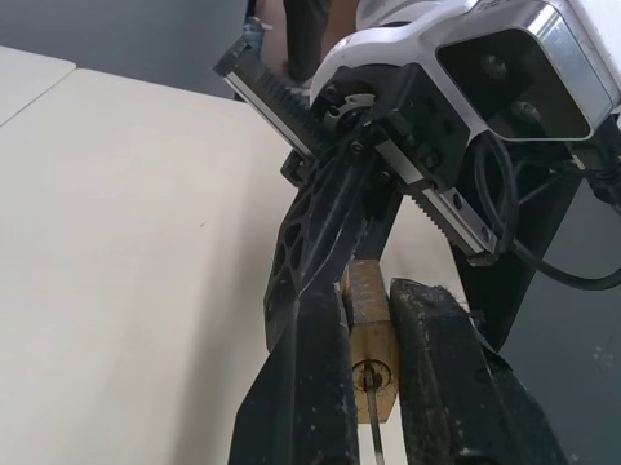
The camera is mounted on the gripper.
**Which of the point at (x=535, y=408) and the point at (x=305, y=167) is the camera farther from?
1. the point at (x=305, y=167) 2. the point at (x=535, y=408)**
1

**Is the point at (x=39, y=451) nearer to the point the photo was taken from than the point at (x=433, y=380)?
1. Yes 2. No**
2

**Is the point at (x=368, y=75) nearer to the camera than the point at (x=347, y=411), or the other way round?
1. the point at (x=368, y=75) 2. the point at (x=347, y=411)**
2

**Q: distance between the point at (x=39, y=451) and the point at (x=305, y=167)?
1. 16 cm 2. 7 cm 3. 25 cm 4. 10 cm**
1

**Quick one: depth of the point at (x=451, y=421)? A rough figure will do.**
6 cm.

